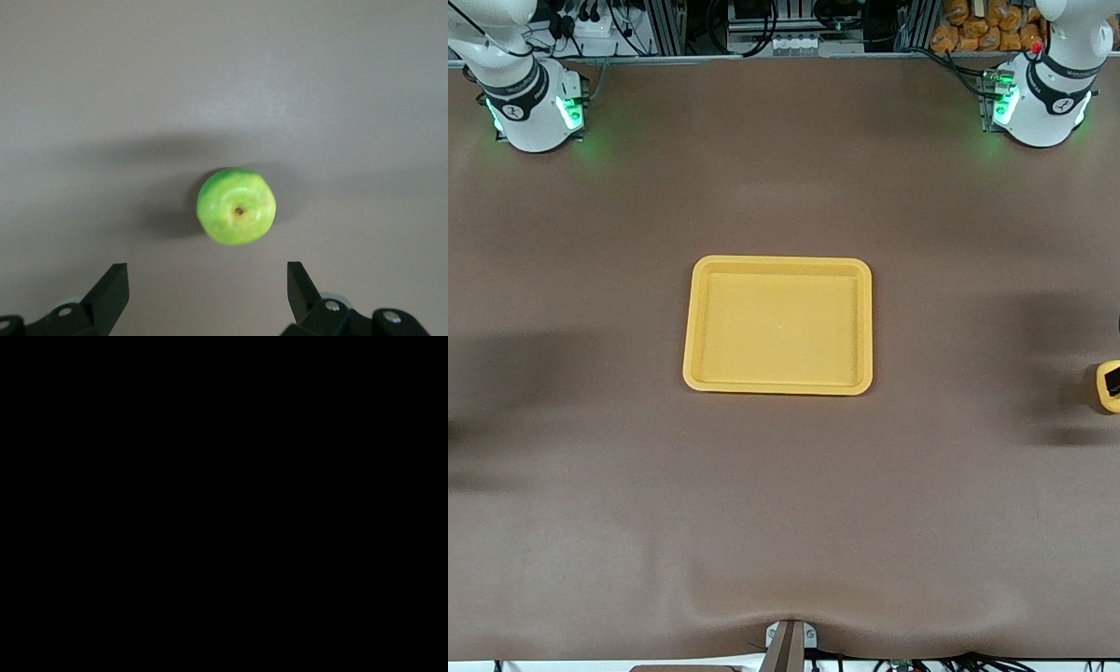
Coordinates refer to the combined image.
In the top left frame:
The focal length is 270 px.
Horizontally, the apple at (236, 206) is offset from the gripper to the right.
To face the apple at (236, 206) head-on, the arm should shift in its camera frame up.
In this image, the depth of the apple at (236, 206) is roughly 10.5 inches.
